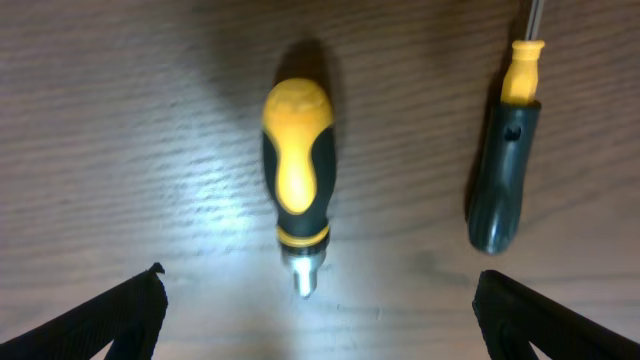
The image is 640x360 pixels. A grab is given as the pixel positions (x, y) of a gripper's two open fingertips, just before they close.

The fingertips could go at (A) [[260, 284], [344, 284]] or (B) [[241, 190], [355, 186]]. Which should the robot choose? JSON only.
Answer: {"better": "B", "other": "off_balance"}

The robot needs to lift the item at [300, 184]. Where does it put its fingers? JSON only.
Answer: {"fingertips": [[249, 203], [349, 199]]}

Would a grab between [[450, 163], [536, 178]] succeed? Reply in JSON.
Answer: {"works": true}

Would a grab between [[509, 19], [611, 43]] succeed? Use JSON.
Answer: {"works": false, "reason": "slips"}

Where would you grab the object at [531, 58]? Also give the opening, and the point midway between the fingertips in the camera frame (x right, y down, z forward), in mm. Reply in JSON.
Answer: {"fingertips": [[457, 154], [539, 149]], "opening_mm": 40, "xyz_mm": [84, -12, 149]}

